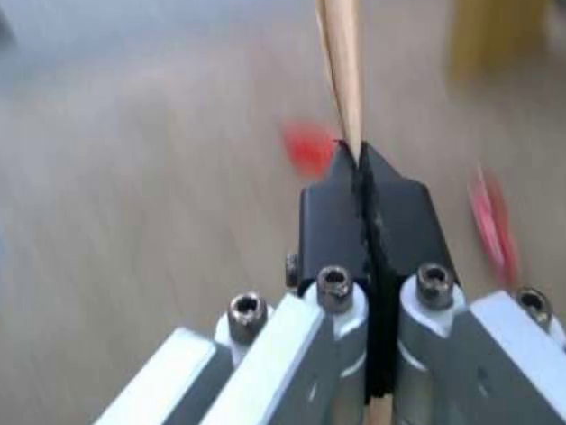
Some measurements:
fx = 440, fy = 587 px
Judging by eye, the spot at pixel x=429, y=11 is 124.2 cm from the camera.
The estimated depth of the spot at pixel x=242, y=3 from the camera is 135.2 cm.
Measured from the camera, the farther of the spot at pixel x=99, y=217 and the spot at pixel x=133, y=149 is the spot at pixel x=133, y=149.
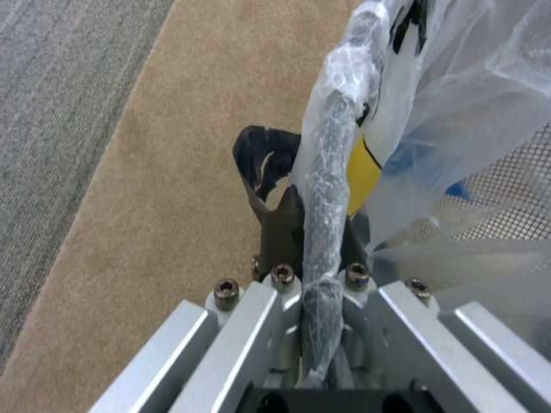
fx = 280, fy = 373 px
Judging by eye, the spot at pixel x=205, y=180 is 44.9 cm from the camera.
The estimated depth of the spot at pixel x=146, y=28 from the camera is 53.8 cm.
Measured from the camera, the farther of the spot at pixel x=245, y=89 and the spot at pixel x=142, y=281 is the spot at pixel x=245, y=89.
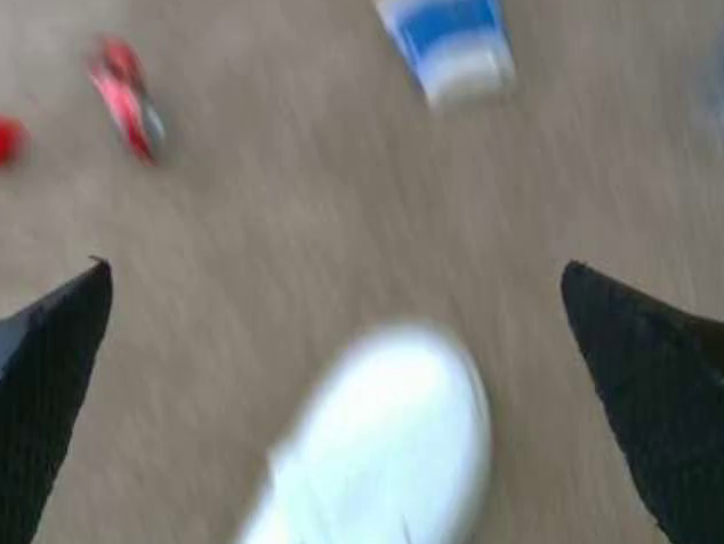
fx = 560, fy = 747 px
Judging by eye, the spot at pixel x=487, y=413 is 31.3 cm from the camera.
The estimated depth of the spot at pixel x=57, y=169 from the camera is 47.0 cm.
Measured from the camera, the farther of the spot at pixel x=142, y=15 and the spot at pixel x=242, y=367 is the spot at pixel x=142, y=15.
